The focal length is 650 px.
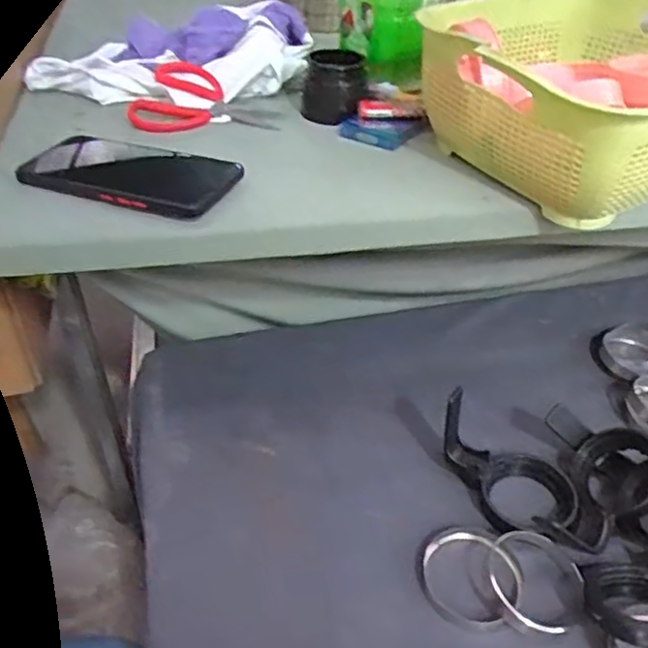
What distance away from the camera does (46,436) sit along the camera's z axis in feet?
3.631

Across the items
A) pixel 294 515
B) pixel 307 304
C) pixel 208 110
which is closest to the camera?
pixel 294 515

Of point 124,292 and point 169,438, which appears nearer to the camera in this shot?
point 169,438

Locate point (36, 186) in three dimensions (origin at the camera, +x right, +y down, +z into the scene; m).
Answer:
(-0.228, -0.109, 0.515)

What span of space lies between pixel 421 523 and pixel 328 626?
106 mm

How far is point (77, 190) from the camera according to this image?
20.23 inches

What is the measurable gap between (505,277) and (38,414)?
2.645 ft

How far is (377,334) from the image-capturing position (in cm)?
65.6

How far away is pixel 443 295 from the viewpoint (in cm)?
79.3

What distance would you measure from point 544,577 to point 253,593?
215 millimetres

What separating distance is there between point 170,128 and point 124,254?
0.201m

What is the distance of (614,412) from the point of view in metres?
0.618

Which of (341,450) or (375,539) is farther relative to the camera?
(341,450)

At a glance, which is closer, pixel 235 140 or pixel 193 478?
pixel 193 478

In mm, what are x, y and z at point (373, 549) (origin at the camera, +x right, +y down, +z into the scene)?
(38, 173, 500)

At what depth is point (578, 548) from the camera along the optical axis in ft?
1.599

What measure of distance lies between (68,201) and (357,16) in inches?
15.29

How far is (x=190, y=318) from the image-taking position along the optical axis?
0.696 metres

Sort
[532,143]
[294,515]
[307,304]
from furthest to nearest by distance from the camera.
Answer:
[307,304] → [294,515] → [532,143]

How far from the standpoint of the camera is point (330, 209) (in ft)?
1.694

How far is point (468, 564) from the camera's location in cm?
48.4

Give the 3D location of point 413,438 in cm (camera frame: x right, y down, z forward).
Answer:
(7.7, 9.9, 56.3)

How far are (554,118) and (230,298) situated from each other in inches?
15.06
